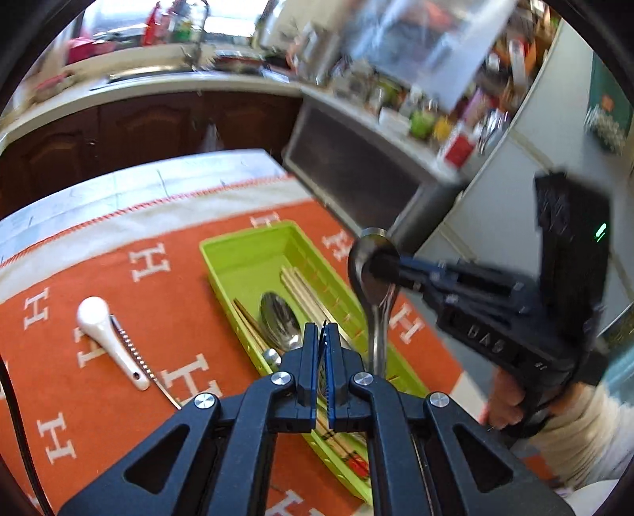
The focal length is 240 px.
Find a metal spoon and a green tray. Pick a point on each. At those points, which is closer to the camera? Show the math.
Metal spoon: at (279, 318), depth ≈ 22.7 cm
Green tray: at (238, 254), depth ≈ 26.4 cm
Comparison: 22.7 < 26.4
Closer: metal spoon
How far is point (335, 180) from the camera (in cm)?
80.3
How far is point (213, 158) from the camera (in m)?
0.419
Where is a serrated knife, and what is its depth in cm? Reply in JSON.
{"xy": [137, 353], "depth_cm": 17.2}
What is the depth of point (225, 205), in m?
0.339
